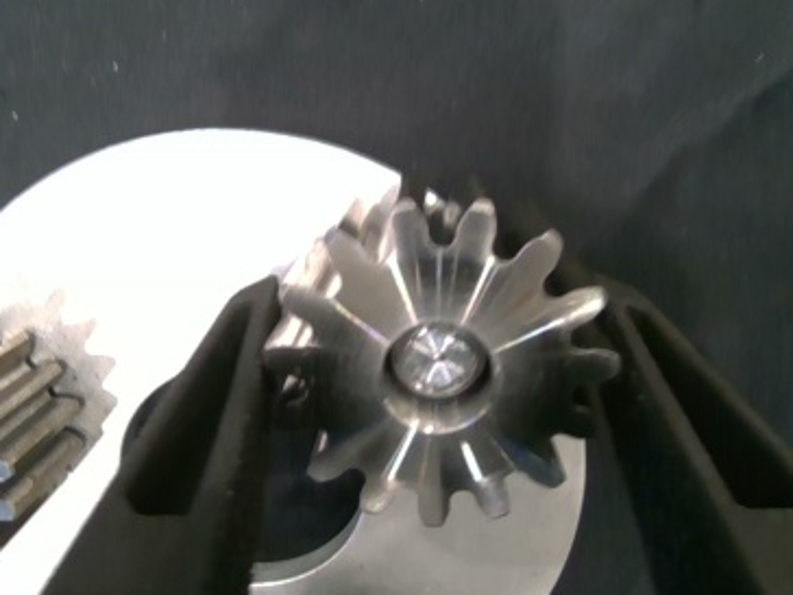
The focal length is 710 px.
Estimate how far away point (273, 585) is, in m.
0.152
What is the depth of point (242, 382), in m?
0.097
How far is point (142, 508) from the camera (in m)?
0.079
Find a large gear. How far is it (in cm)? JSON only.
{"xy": [452, 371], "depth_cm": 9.8}
